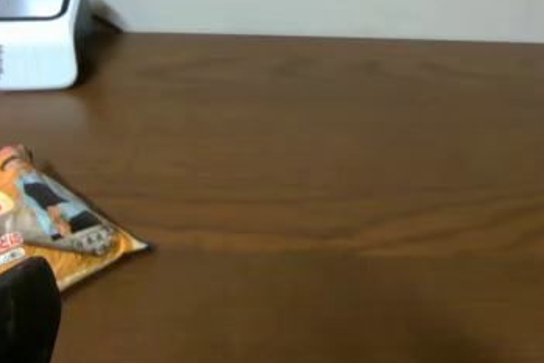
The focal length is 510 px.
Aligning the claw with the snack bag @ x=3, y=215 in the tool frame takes 0.170 m left and 0.098 m down.
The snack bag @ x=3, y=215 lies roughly 0.252 m from the fingertips.
